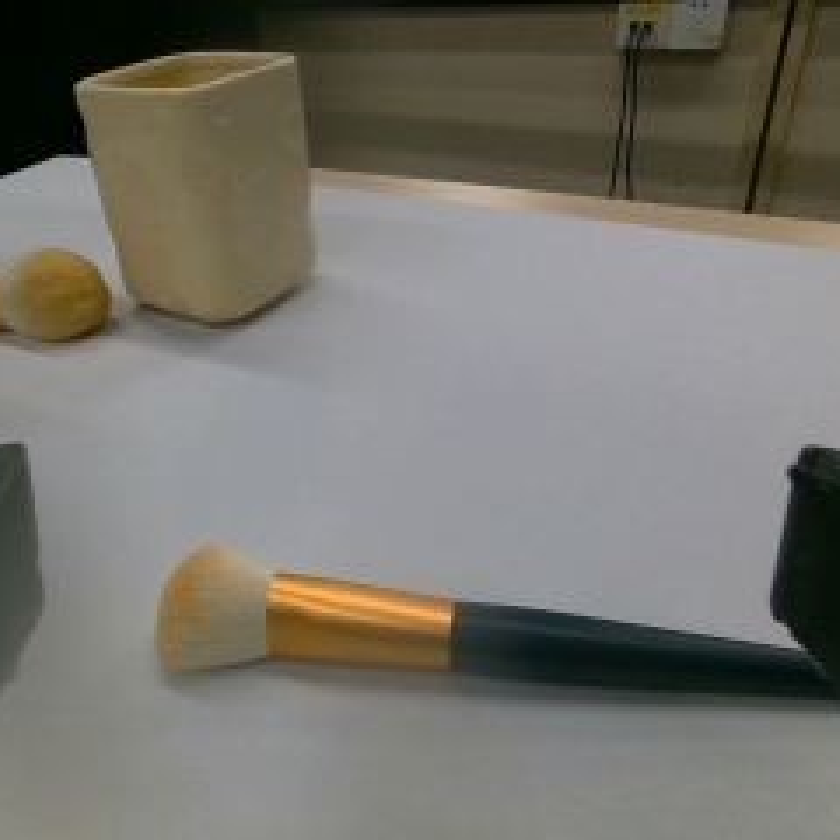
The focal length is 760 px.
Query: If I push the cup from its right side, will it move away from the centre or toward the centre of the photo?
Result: Away from the centre.
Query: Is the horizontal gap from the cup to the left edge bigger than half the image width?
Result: No.
